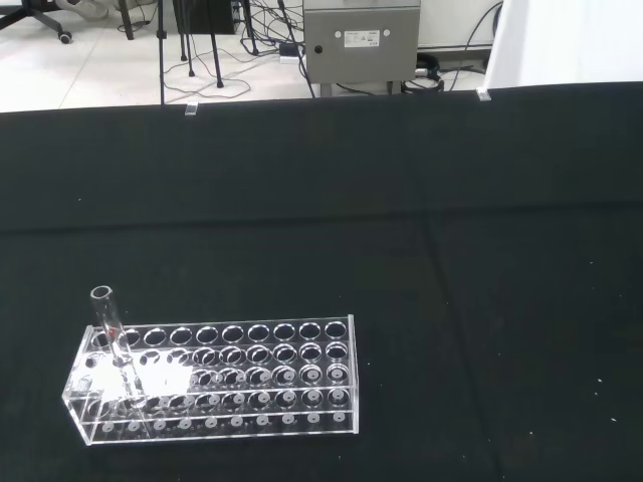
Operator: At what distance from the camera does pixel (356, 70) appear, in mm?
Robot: 2152 millimetres.
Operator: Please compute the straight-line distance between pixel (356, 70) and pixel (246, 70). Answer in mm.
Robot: 684 millimetres.
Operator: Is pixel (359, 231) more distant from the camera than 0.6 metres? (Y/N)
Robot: Y.
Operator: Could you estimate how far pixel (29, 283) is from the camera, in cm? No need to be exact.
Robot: 73 centimetres.
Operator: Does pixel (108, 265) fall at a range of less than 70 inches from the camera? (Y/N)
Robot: Y.
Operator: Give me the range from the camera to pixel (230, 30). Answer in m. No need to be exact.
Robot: 2.70 metres.
